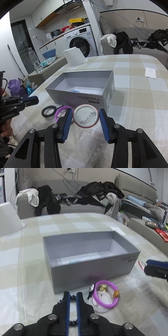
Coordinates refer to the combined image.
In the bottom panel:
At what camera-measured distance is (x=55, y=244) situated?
0.754ft

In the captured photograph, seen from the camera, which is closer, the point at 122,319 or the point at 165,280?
the point at 122,319

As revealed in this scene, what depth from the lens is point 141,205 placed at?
6.103 ft

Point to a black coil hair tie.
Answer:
(73, 322)

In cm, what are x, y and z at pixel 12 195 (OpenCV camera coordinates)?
(-81.3, -72.2, 98.9)

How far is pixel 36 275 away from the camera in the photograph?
0.203 metres

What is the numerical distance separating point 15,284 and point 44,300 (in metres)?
0.072

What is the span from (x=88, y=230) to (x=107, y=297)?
0.288m

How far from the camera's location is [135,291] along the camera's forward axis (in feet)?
0.658

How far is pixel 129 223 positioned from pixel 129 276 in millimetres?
426

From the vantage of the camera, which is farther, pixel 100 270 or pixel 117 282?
pixel 117 282

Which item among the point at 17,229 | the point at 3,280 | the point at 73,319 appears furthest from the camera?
the point at 17,229

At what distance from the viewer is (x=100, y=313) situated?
0.507 feet

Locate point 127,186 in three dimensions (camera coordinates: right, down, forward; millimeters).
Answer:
(998, -1503, 2022)

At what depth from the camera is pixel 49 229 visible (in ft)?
1.311

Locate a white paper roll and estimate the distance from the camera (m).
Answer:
[5,220], 0.319 m

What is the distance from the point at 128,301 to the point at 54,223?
41.0cm

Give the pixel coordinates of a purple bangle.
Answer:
(105, 295)

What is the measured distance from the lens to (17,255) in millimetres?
249

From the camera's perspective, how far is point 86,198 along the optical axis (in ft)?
4.562

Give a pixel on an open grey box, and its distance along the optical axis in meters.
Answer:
[89,261], 0.161 meters
